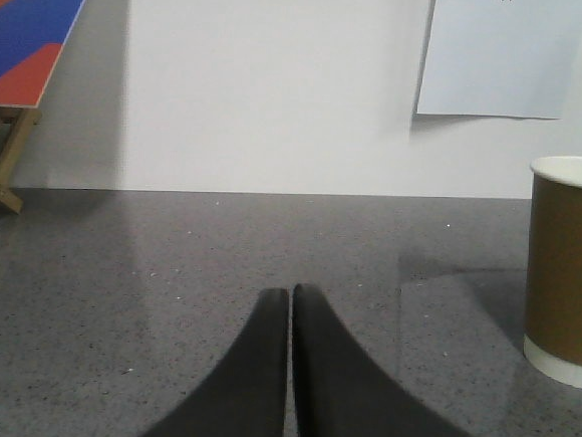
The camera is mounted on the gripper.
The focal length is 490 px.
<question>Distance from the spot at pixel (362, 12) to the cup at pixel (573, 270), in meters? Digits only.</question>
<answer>0.443</answer>
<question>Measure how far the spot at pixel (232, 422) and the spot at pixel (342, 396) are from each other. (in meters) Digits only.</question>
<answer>0.017</answer>
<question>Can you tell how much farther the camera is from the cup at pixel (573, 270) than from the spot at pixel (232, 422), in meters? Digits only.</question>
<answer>0.231</answer>
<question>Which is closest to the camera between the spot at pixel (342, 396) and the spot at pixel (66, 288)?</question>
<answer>spot at pixel (342, 396)</answer>
